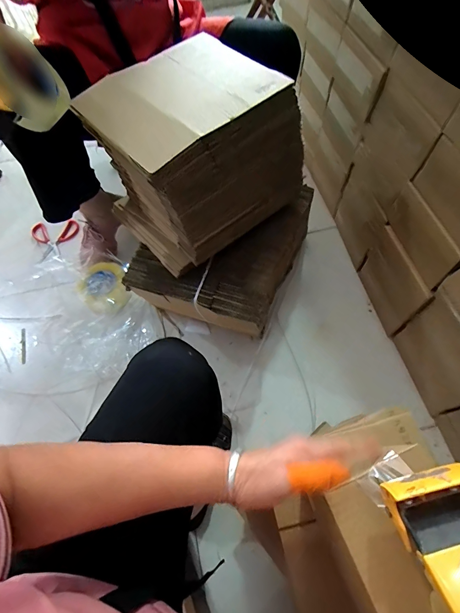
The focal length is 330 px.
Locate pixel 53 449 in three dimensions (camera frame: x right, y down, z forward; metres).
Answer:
(-0.153, 0.124, 0.283)

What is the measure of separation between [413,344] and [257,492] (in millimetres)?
669

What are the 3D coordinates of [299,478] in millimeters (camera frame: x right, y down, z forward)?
(58, 143, 271)

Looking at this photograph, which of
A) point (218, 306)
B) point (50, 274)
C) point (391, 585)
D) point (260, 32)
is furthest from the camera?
point (50, 274)

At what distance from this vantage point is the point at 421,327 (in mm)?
740

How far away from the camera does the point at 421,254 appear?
2.217 ft

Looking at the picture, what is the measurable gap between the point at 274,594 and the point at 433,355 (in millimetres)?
581

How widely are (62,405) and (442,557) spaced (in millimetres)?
842

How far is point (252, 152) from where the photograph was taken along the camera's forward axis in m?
0.561

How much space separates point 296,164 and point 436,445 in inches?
27.17

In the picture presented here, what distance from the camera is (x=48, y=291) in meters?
0.891

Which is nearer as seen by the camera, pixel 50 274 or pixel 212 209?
pixel 212 209

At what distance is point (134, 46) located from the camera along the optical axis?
0.747 meters

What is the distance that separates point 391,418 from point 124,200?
2.191 ft

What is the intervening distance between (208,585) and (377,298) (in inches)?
29.77

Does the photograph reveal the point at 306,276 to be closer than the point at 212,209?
No

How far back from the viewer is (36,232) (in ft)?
3.348

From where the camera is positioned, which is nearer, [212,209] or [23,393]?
[212,209]

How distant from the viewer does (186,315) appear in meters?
0.864

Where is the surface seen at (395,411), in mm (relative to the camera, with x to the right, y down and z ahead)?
(255, 162, 502)

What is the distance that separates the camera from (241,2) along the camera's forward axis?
170.1 cm

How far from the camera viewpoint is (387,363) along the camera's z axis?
0.844 m

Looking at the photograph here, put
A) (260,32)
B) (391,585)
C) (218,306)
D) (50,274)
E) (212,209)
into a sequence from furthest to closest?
(50,274) > (260,32) > (218,306) > (212,209) > (391,585)
